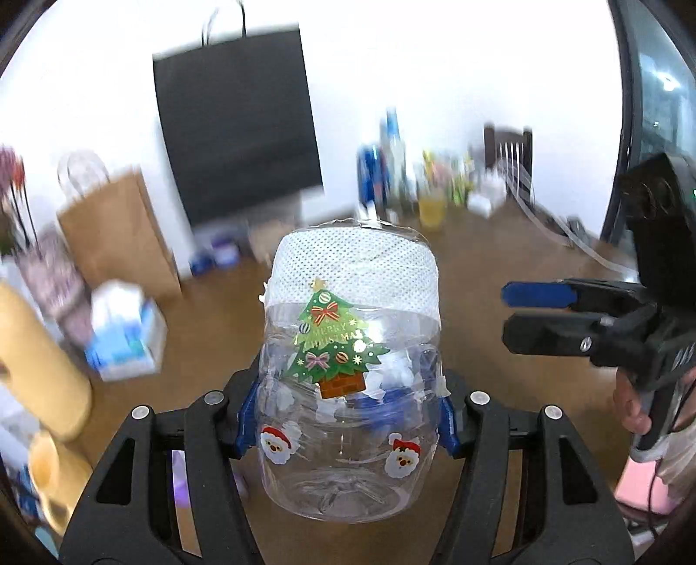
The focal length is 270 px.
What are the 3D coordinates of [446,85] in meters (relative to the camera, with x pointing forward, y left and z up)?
(0.656, -0.326, 0.620)

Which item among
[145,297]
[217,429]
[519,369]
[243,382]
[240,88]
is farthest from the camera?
[145,297]

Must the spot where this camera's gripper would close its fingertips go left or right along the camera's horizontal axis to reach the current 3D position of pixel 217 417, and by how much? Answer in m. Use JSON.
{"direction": "left", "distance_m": 0.038}

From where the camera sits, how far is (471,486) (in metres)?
0.041

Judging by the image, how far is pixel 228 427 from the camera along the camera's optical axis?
6.5 centimetres

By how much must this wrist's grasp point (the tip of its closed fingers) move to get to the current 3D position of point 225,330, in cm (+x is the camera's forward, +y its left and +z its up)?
(24.7, 18.3, -4.7)

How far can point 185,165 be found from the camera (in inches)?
13.41

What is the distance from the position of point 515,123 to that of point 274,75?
1.215 metres

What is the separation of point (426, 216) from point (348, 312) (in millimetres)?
565

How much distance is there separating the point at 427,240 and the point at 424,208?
0.092 metres

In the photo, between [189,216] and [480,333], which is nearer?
[480,333]

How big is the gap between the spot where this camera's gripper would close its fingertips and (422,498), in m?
0.190

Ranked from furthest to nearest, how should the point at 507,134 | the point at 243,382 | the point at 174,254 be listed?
1. the point at 507,134
2. the point at 174,254
3. the point at 243,382

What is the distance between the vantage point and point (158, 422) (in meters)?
0.060

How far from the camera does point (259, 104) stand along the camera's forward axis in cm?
34.4

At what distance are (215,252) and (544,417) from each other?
0.579 m

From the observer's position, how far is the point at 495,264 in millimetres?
461

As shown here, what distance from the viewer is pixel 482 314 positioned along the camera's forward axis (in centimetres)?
36.1

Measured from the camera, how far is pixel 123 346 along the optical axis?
0.921 ft

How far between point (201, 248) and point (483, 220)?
684 mm

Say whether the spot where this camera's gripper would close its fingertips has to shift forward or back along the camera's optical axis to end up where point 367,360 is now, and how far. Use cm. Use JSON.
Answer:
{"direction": "back", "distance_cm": 5.6}

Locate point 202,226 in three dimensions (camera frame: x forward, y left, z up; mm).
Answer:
(403, 243, 87)

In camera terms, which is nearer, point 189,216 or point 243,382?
point 243,382

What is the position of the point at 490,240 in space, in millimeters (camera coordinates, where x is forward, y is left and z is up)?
(532, -324, 84)

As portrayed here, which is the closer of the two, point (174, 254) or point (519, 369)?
point (519, 369)

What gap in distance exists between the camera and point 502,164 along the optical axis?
855 millimetres

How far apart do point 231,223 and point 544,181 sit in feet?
4.484
